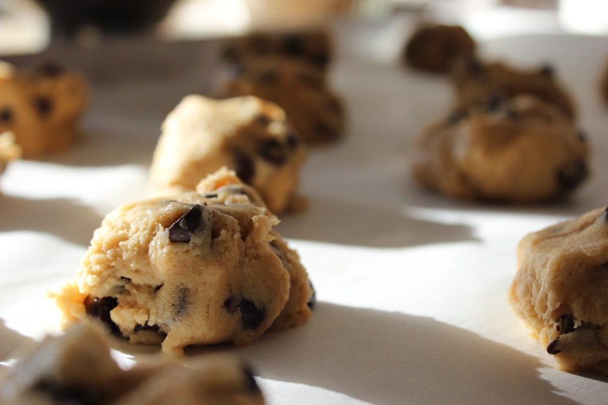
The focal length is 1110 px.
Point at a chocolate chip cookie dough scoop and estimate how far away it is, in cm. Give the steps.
Location: (191, 269)
Opposite edges: (51, 293), (301, 264)
Span in pixels = √((301 − 51)² + (293 − 264)²) = 252 px
Physical span ≈ 4.5 cm
Depth = focal length × physical span ÷ span in pixels = 1110 × 4.5 ÷ 252 = 19.8 cm
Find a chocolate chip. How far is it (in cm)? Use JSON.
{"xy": [187, 224], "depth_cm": 19.4}
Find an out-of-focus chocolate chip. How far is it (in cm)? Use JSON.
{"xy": [102, 309], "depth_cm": 20.0}
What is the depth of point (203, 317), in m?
0.20
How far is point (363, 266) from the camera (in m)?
0.24
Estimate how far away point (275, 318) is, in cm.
20.5
